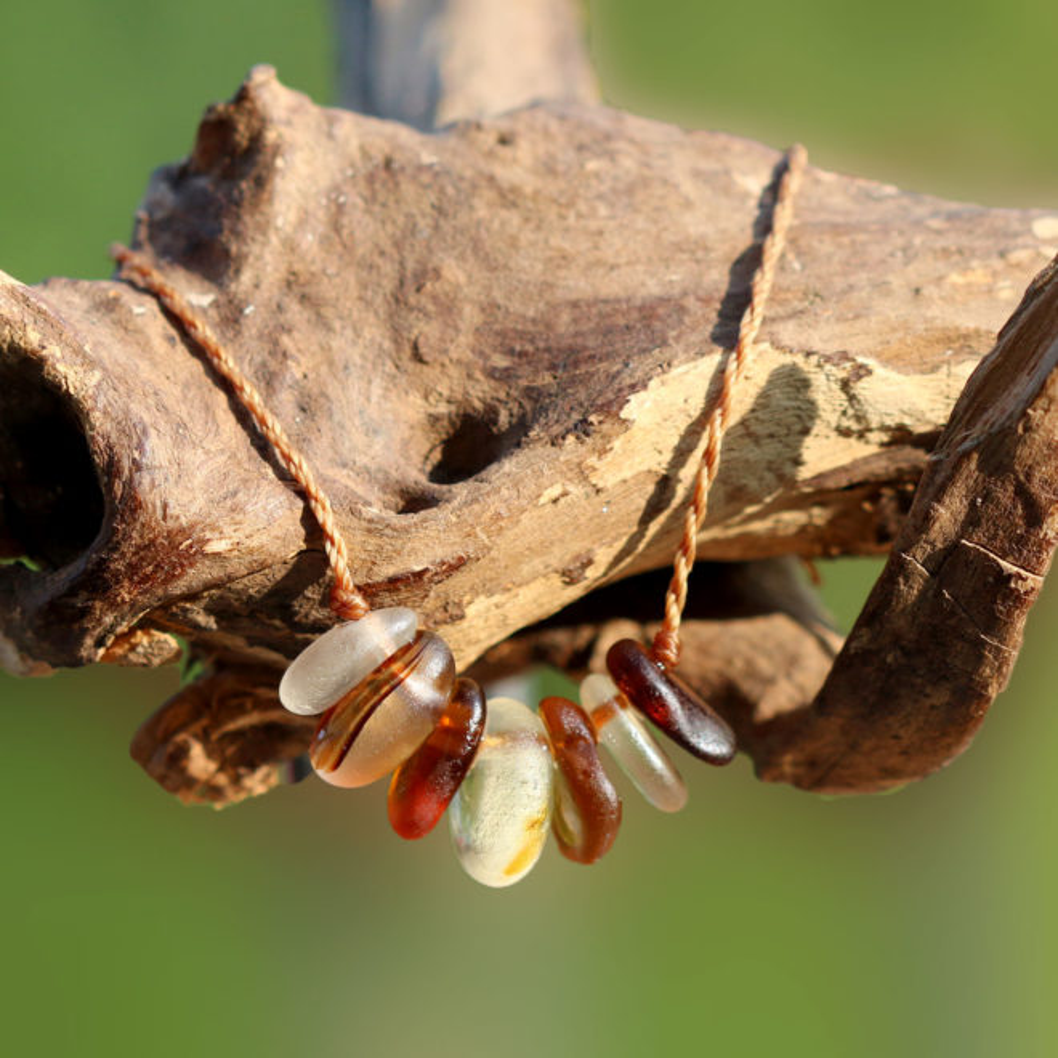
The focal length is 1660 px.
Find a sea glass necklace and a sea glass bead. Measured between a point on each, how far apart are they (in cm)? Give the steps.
Sea glass necklace: pixel (451, 717), depth: about 17.0 cm
Sea glass bead: pixel (504, 797), depth: about 17.0 cm
Gap in the image plane: about 1.0 cm
Depth gap = 17.0 - 17.0 = 0.0 cm
Distance = sqrt(gap in the image plane^2 + depth gap^2) = sqrt(1.0^2 + 0.0^2) = 1.0 cm
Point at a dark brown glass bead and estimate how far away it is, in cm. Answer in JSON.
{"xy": [579, 784], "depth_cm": 17.3}
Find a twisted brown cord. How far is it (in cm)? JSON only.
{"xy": [723, 407], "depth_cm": 17.1}
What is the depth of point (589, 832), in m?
0.175
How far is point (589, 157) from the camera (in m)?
0.193
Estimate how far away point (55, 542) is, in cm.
17.5
